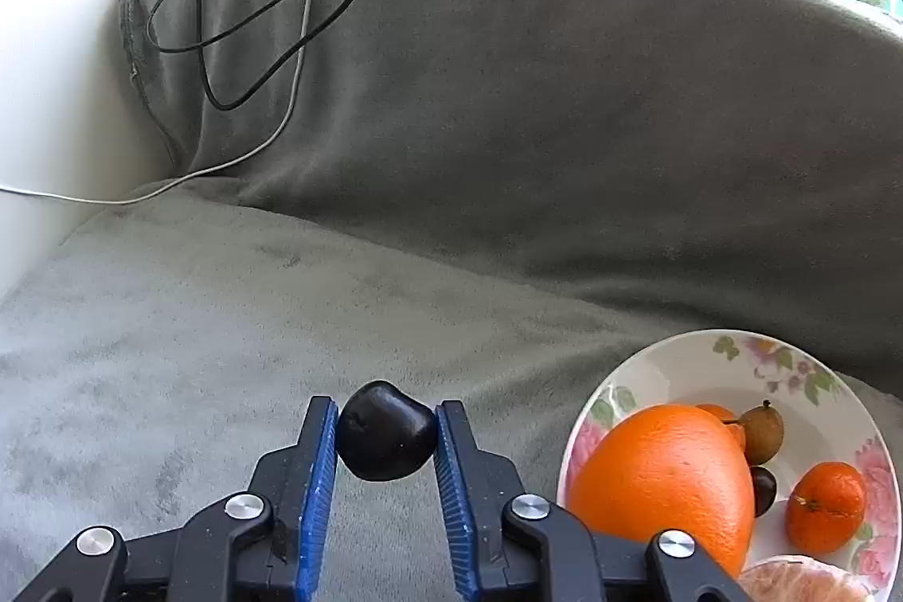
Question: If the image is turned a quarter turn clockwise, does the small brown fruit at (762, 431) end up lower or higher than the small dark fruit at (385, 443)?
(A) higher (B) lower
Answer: (B) lower

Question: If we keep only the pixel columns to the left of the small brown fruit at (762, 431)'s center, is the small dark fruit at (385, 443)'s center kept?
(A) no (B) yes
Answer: (B) yes

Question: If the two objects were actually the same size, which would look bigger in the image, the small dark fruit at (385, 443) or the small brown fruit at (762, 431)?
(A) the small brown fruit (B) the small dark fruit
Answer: (B) the small dark fruit

